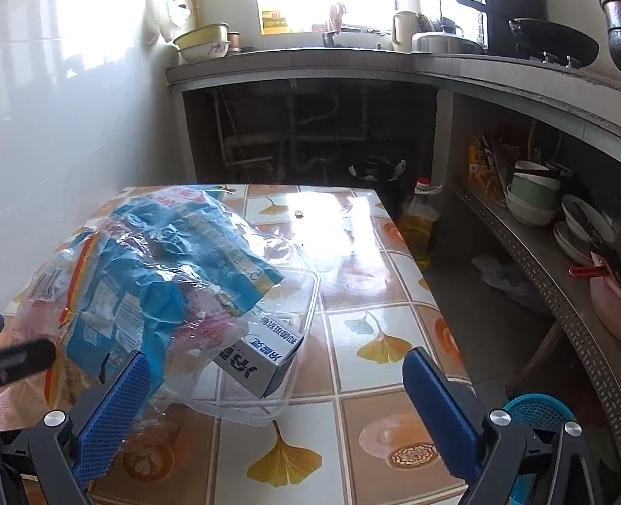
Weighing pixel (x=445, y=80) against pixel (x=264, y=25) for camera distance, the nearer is pixel (x=445, y=80).
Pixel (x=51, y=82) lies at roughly 37.3 cm from the camera.
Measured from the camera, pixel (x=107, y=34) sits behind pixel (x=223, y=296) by 36.5 cm.
